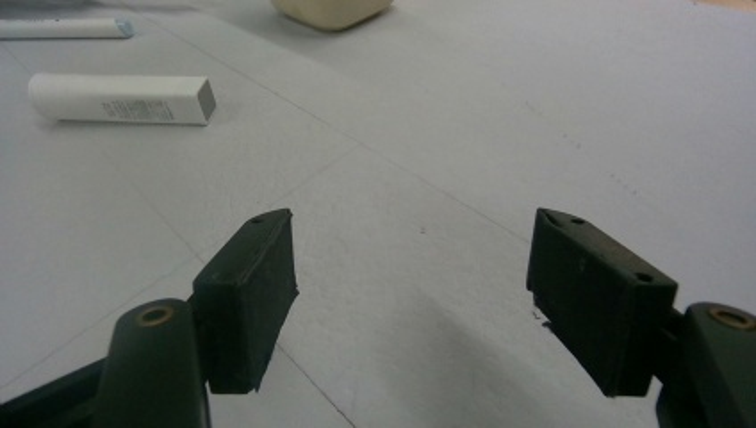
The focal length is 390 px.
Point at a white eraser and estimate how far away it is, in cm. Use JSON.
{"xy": [70, 97], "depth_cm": 19.8}
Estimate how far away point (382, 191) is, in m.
0.174
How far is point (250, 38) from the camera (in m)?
0.277
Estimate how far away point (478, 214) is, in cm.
16.4
